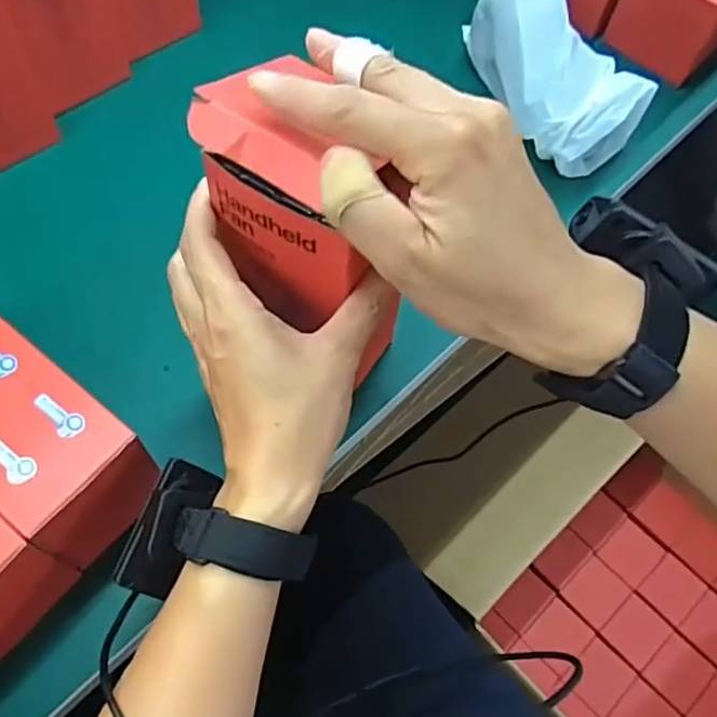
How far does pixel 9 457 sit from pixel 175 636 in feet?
0.440

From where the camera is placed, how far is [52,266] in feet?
1.807

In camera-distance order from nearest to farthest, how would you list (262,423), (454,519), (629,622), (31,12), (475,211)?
1. (475,211)
2. (262,423)
3. (31,12)
4. (454,519)
5. (629,622)

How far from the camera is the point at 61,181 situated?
535 millimetres

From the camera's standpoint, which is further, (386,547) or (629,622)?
(629,622)

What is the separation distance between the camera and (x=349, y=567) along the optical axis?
605 mm

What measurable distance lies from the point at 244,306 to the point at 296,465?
0.249 feet

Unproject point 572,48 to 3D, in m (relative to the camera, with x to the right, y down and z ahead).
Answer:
(0.169, -0.241, 0.545)

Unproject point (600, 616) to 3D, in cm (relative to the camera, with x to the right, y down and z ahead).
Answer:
(34.8, 37.8, 88.5)

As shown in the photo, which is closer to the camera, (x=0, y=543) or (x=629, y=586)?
(x=0, y=543)

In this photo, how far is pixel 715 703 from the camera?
844 mm

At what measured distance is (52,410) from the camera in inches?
12.88

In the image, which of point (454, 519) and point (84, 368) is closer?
point (84, 368)

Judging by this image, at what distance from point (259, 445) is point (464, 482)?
20.57 inches

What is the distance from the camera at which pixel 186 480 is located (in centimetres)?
31.9

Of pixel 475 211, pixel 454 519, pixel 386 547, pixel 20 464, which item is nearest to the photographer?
pixel 475 211

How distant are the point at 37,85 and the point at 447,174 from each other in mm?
406

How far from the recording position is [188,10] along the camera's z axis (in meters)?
0.572

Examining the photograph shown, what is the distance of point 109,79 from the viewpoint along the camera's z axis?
543mm

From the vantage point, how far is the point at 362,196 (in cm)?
23.2

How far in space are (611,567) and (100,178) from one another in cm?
83.9

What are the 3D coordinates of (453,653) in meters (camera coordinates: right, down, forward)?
(0.089, 0.280, 0.565)

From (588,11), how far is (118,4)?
1.297ft
